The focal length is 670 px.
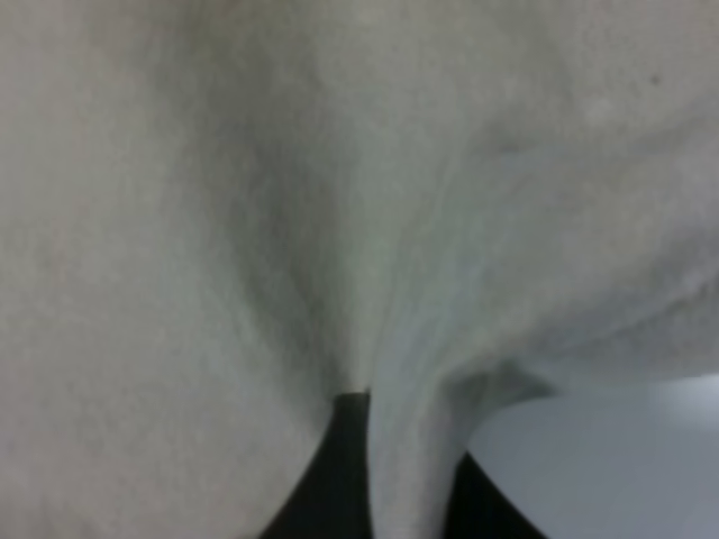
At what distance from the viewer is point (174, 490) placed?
6.65 inches

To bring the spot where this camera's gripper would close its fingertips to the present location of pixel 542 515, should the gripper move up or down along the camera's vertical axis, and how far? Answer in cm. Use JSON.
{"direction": "down", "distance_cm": 2.6}

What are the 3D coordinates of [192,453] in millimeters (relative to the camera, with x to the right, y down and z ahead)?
(-40, 44, 166)

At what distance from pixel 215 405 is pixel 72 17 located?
0.297 ft

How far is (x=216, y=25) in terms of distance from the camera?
5.56 inches

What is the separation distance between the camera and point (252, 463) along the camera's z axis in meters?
0.165

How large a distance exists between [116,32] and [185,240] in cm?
4.5

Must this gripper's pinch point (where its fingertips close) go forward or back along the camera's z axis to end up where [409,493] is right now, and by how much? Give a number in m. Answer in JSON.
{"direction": "back", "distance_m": 0.023}

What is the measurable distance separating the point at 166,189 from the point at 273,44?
3.9 centimetres

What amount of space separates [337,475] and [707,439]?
0.102 m

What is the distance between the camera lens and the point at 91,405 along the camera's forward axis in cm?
16.4

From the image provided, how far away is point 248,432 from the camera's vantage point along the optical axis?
0.163m

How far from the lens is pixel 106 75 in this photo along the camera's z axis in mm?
143

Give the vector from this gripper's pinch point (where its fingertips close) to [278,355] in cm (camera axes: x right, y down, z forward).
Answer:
(-2.3, -1.2, 3.6)

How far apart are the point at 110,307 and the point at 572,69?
11.3cm

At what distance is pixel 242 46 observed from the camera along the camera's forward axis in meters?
0.142

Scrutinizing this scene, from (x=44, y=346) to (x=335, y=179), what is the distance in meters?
0.080

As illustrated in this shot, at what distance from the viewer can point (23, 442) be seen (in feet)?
0.551

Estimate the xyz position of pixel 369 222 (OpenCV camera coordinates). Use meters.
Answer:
(0.003, -0.011, 0.147)

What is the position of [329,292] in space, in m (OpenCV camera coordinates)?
(-0.006, 0.004, 0.151)

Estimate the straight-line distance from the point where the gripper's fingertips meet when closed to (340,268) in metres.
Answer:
0.044

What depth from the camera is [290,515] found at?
0.081 meters
